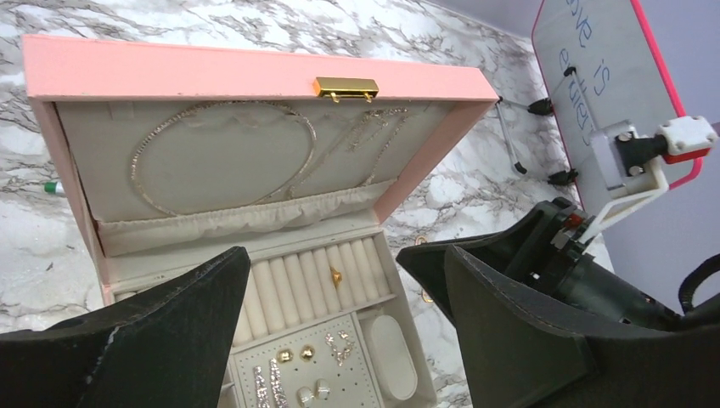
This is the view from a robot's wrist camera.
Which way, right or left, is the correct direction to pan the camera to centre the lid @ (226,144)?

left

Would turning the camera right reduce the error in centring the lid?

no

